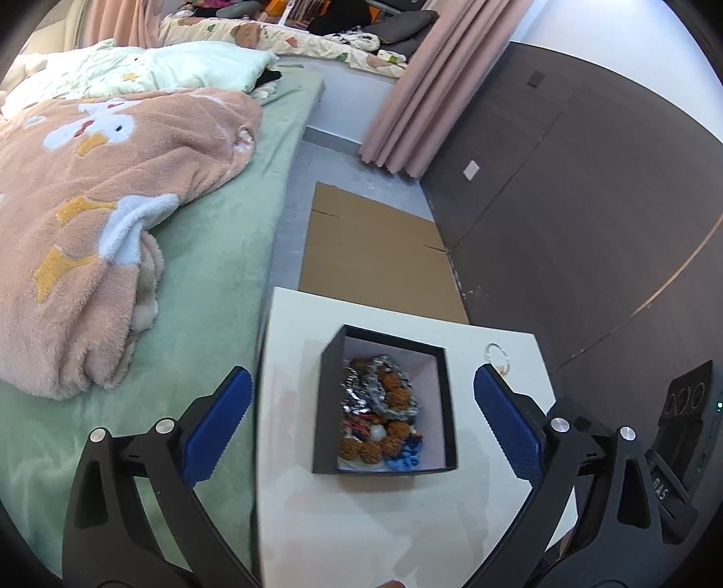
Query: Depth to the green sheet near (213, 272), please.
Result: 0.268 m
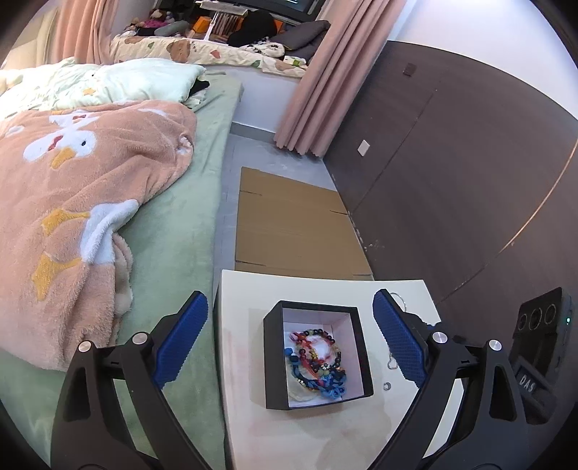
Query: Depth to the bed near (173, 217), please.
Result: 0.321 m
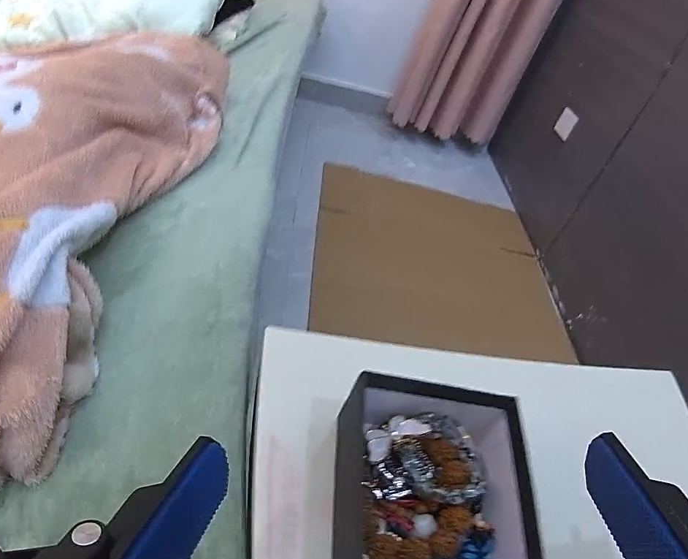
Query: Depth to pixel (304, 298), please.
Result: 0.980 m
